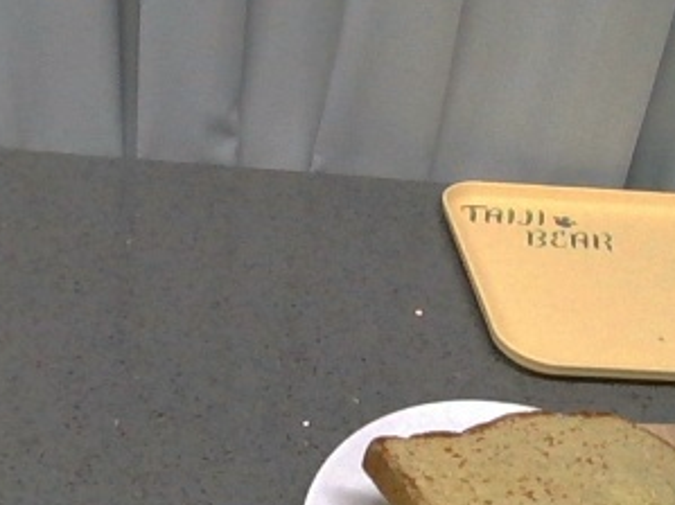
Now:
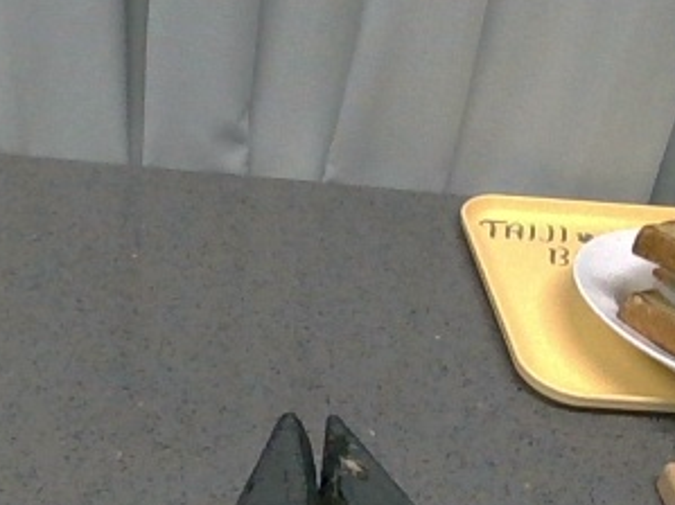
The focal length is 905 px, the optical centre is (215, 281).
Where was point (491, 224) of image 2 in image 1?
[471, 209]
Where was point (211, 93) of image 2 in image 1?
[201, 87]
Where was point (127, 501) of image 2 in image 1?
[124, 464]
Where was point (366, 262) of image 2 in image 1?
[352, 246]
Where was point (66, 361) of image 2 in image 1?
[65, 339]
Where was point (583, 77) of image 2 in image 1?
[557, 67]
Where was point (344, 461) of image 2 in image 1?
on the gripper
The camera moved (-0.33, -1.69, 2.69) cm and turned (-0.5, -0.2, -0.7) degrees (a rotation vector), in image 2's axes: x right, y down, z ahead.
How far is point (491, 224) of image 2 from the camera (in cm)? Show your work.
Match in image 1: (471, 209)
Lens distortion: small
Without the rotation = (471, 209) rotated by (0.5, 0.2, 0.7) degrees = (476, 204)
Disparity in y = 204 − 224 = -20 px
Pixels from centre = 204 − 281 = -77 px
Depth = (focal length × move down − pixels from centre × move ahead) / disparity = (905 × (-1.69) − (-77) × 2.69) / (-20) = (-1529.45 − (-207.13)) / (-20) = -1322.32 / (-20) = 66.1 cm
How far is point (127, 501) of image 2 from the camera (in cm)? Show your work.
Match in image 1: (124, 464)
Lens distortion: small
Without the rotation = (124, 464) rotated by (0.5, 0.2, 0.7) degrees = (125, 455)
Disparity in y = 455 − 501 = -46 px
Pixels from centre = 455 − 281 = 174 px
Depth = (focal length × move down − pixels from centre × move ahead) / disparity = (905 × (-1.69) − 174 × 2.69) / (-46) = (-1529.45 − 468.06) / (-46) = -1997.51 / (-46) = 43.4 cm
